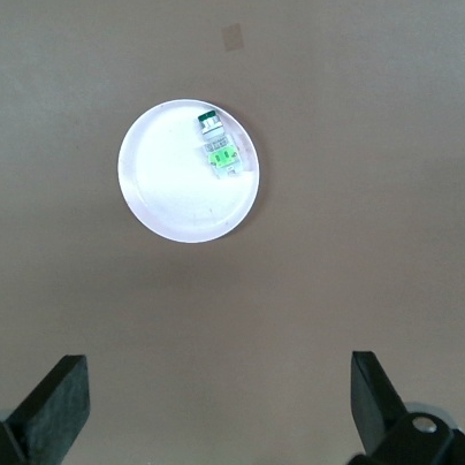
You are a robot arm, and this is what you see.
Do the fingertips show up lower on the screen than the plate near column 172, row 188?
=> yes
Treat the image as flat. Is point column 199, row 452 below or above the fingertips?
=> below
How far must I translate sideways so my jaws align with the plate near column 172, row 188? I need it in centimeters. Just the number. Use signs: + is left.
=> +9.5
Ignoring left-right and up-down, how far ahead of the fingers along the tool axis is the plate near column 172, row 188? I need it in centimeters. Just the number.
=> 43.1
